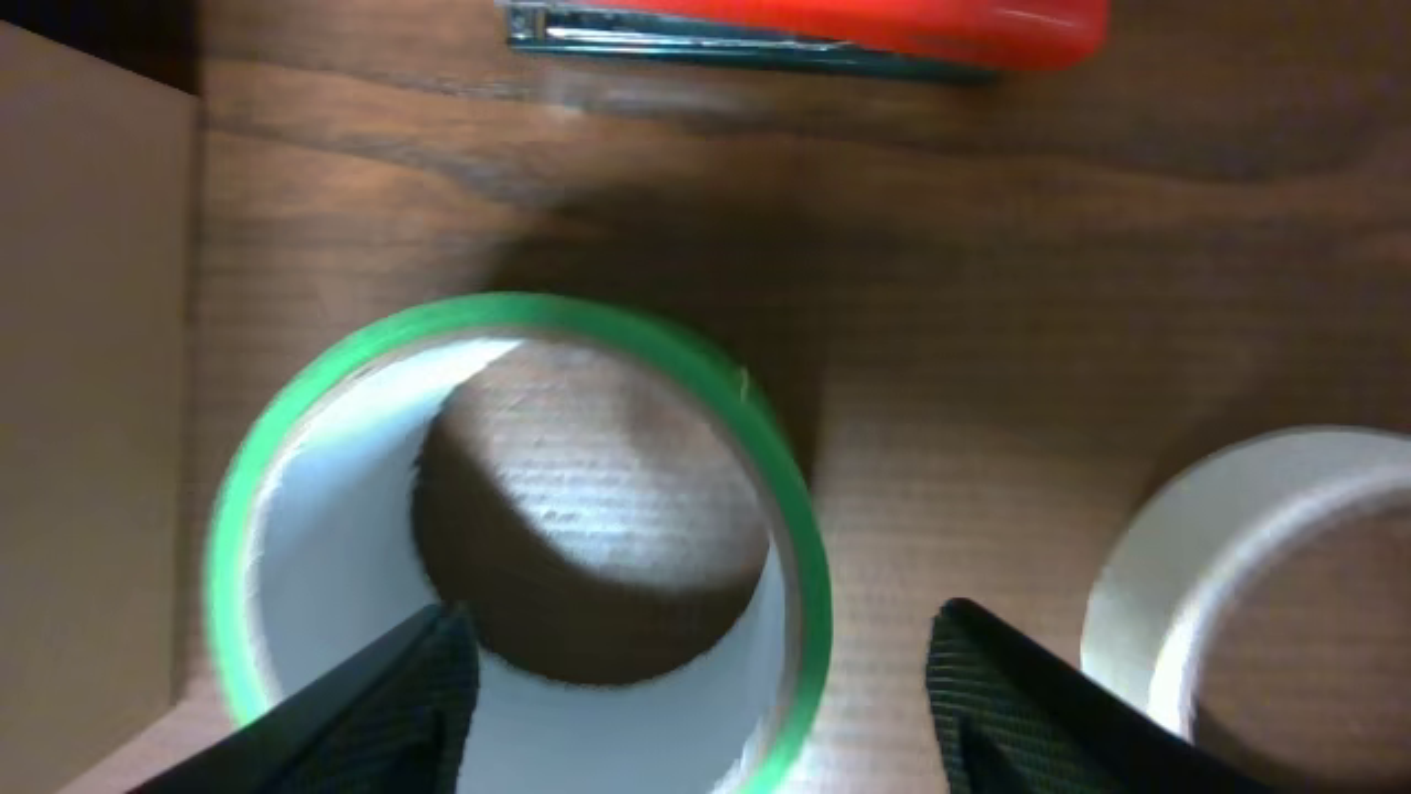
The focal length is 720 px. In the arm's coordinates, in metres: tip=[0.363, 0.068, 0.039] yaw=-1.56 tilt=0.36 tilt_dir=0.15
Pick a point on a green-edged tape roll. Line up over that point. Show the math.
Green-edged tape roll: at (316, 581)
Where the gripper would land: (712, 545)
Offset right in the image ≈ -0.064 m
Offset up in the image ≈ 0.002 m
Image right, in the arm's axes = (cos(yaw), sin(yaw)) = (cos(-1.56), sin(-1.56)) = (0.011, -1.000)
Image up, in the arm's axes = (-sin(yaw), cos(yaw)) = (1.000, 0.011)
Move = offset right * image right + offset up * image up = -0.064 * (0.011, -1.000) + 0.002 * (1.000, 0.011) = (0.001, 0.064) m
New position = tip + move = (0.363, 0.068) + (0.001, 0.064) = (0.364, 0.132) m
Length of the move = sqrt(0.001^2 + 0.064^2) = 0.064 m
Lined up before moving (within 0.02 m)? 0.064 >= 0.02, so no
